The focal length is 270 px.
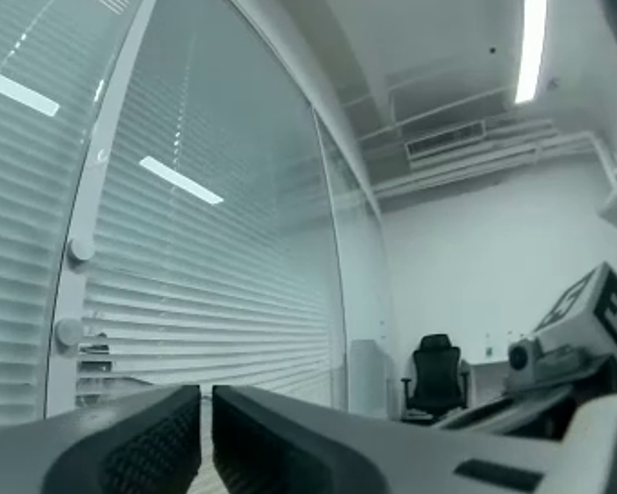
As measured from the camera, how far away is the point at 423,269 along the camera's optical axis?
3895 mm

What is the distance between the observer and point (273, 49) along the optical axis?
1.320 meters

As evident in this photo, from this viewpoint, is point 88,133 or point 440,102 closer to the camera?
point 88,133

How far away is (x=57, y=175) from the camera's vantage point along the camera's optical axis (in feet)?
0.803

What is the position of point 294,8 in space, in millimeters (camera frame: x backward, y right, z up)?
(-2109, 50, 2164)

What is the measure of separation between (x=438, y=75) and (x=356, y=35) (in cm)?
114.7

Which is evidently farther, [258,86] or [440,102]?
[440,102]

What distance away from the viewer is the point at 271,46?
51.11 inches

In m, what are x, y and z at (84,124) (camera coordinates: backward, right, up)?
(-0.286, -0.311, 0.188)

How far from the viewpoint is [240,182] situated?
69.7 cm

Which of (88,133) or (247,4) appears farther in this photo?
(247,4)

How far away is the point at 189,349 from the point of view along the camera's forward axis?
42.6 centimetres

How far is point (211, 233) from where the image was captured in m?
0.544

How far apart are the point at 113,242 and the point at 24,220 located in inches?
5.15

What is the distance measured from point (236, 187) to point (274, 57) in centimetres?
112.5

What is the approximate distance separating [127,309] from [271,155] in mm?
755

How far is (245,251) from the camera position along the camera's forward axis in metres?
0.659

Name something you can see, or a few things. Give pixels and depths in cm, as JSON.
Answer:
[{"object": "office chair", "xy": [438, 371], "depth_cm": 330.3}]
